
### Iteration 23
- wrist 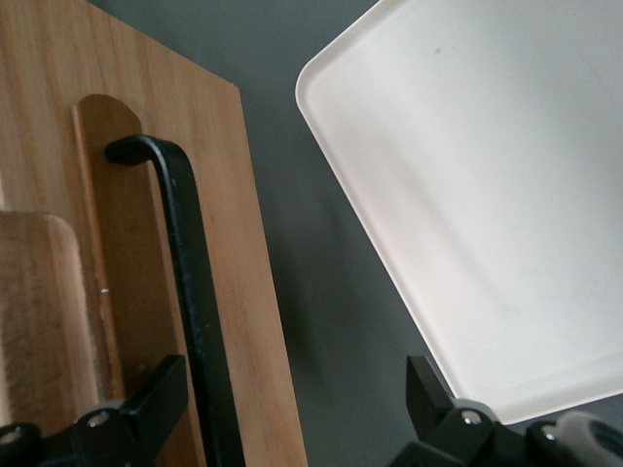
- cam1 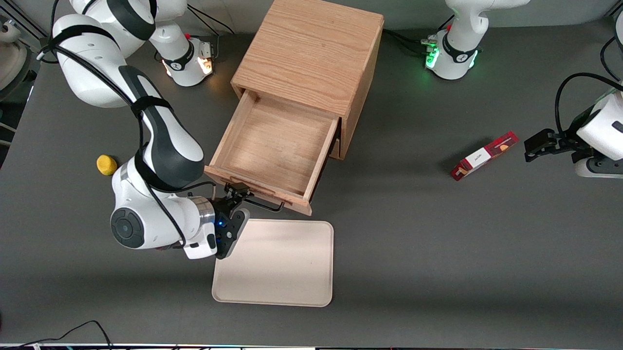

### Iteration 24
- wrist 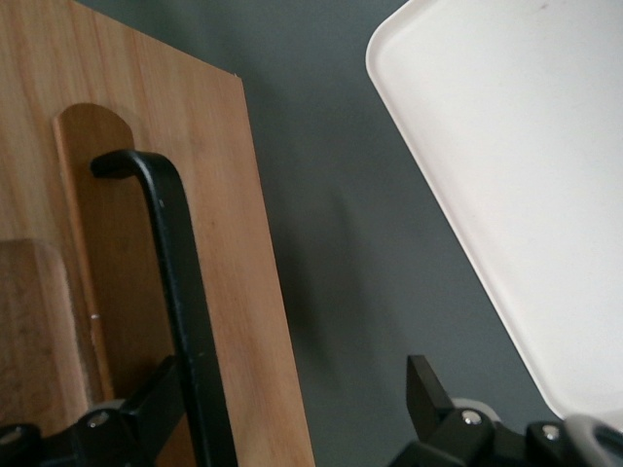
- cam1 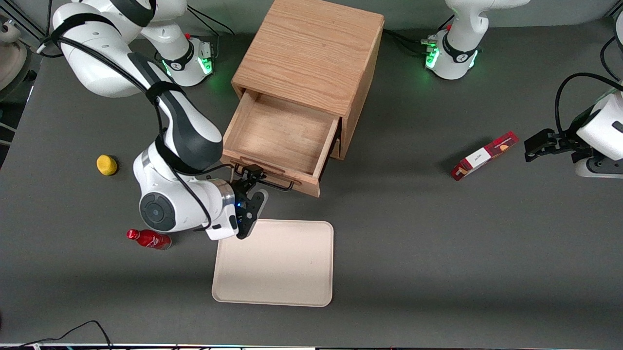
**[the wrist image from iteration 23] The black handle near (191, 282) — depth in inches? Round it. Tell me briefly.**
The black handle near (191, 282) sits about 5 inches away.

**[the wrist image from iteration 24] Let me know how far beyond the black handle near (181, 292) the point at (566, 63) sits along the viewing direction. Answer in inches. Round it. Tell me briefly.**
The point at (566, 63) is farther by 7 inches.

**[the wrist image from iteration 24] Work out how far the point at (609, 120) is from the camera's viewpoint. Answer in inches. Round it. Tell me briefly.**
Roughly 11 inches from the viewpoint.

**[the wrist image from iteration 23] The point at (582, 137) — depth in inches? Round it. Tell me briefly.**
Approximately 12 inches.

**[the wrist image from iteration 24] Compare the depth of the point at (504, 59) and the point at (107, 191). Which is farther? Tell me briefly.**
That's the point at (504, 59).

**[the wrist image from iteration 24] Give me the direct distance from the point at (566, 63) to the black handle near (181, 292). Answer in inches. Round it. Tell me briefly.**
I get 13 inches.

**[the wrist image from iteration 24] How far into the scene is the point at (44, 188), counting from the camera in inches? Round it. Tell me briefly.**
The point at (44, 188) sits about 5 inches away.

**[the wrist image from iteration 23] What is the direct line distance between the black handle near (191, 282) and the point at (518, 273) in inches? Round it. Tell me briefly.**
Roughly 11 inches.

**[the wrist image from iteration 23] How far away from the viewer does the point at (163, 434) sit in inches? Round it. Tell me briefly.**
I'd say 5 inches.

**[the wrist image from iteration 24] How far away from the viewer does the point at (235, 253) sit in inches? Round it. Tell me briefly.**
Roughly 8 inches.

